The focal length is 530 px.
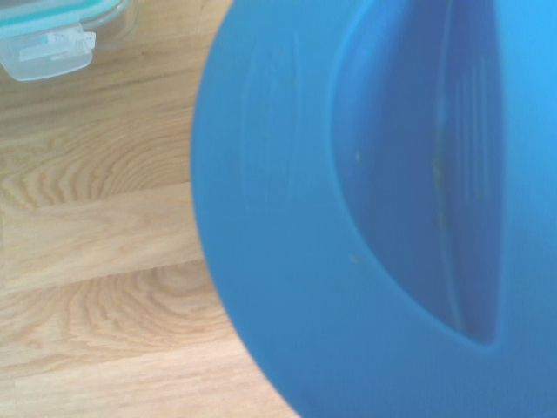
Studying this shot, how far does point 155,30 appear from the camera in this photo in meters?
0.361

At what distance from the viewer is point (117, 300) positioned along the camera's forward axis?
325mm

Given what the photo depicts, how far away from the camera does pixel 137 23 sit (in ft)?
1.189

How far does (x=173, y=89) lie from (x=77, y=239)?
116 mm

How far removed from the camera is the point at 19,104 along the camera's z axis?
35.0cm

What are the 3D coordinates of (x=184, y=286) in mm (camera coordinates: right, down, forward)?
(-59, 51, 328)

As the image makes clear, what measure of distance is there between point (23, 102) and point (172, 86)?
97 millimetres

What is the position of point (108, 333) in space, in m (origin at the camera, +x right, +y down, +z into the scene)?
(-0.104, 0.078, 0.321)

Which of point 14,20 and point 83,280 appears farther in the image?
point 83,280

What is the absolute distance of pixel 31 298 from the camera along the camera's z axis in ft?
1.065

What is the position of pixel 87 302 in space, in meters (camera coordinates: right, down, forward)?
(-0.117, 0.060, 0.325)

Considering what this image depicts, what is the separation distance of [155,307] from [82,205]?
0.265 ft

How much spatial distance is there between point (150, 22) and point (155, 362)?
0.224 m

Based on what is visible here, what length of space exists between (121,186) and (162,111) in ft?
0.187

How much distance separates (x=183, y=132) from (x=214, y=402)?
17.0cm

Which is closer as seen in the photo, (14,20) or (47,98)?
(14,20)

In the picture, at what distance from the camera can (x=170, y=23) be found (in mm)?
362

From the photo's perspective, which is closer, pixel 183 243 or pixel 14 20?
pixel 14 20

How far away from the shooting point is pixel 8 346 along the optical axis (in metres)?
0.319

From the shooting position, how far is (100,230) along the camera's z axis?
33.4 cm

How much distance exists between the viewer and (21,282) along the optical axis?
32.6cm
